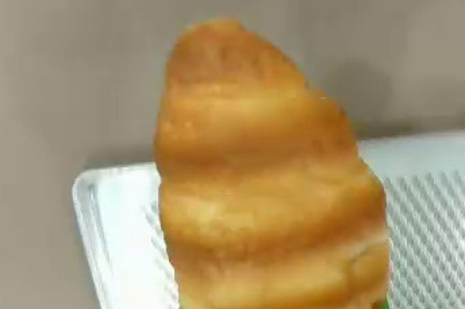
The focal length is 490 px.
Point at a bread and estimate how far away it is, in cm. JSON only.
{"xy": [272, 201], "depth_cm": 9.4}
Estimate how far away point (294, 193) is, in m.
0.10
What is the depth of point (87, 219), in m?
0.26
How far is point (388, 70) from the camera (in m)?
0.25
